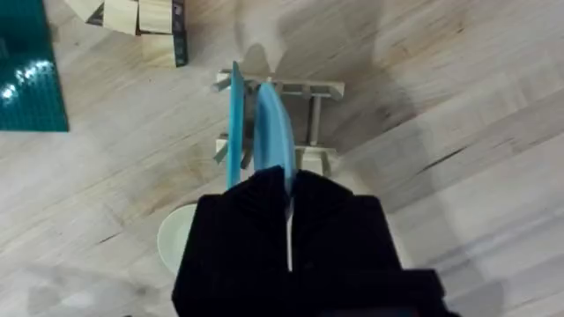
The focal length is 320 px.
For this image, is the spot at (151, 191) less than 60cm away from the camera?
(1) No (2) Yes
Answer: 2
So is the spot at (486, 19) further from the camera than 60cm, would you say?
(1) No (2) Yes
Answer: 1
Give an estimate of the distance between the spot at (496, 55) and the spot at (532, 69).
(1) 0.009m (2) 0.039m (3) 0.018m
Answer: 2
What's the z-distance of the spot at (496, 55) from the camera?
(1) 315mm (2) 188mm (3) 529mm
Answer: 1
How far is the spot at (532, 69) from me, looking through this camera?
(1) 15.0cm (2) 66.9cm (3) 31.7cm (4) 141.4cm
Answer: 3
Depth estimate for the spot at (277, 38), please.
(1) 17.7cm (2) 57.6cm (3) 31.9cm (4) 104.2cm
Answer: 3
